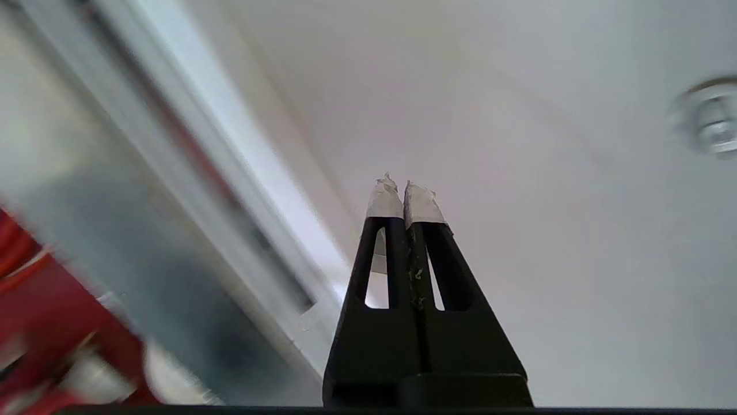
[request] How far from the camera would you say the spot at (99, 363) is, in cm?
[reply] 56.9cm
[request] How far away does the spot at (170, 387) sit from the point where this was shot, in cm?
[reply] 61.2cm
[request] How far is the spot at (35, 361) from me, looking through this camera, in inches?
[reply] 21.7in
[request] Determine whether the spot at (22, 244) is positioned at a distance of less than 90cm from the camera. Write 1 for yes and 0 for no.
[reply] 1
